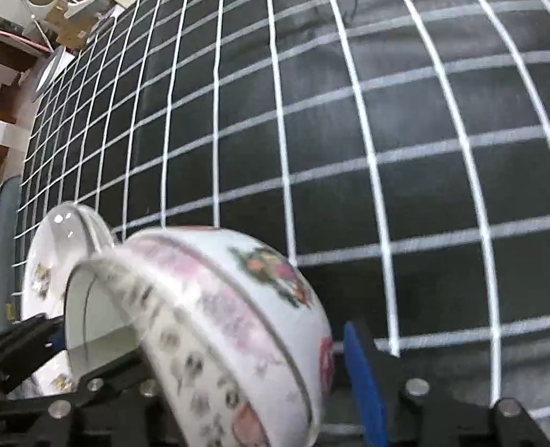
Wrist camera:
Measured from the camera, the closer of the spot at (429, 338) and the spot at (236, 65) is the spot at (429, 338).
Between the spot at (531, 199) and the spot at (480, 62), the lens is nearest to the spot at (531, 199).
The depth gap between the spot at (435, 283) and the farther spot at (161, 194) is 9.9 cm.
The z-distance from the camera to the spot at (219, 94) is 22.7 cm.
